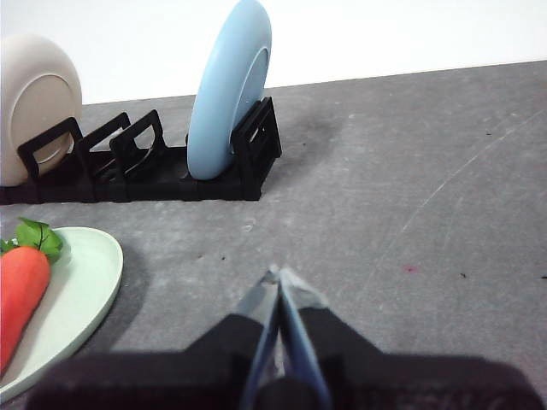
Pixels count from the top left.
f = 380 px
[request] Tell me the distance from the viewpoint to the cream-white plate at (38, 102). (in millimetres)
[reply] Approx. 470 millimetres.
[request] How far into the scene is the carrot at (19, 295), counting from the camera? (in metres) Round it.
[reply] Approx. 0.30 metres.
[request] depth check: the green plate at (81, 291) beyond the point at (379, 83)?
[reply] Nope.
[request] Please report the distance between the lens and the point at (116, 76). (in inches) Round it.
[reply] Approx. 33 inches.
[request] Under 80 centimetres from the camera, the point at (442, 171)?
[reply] Yep.
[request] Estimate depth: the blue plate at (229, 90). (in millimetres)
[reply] Approx. 343 millimetres.
